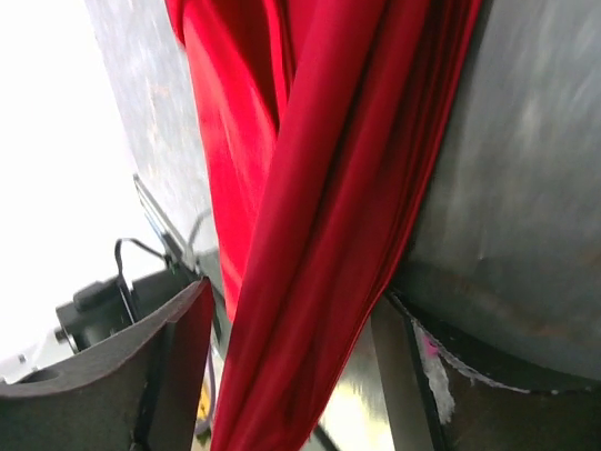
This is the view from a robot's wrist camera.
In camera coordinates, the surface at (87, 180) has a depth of 29 in.
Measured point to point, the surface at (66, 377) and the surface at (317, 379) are 4 in apart.
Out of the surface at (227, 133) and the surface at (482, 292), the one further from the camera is the surface at (227, 133).
